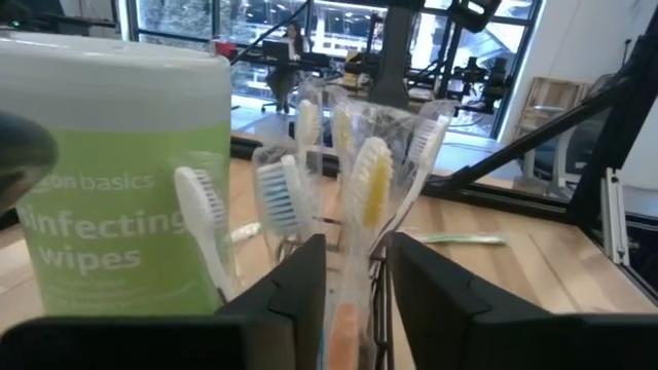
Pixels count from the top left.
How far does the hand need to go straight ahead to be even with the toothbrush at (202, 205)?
Close to 3.8 cm.
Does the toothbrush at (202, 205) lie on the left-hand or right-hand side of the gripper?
I'm going with left.
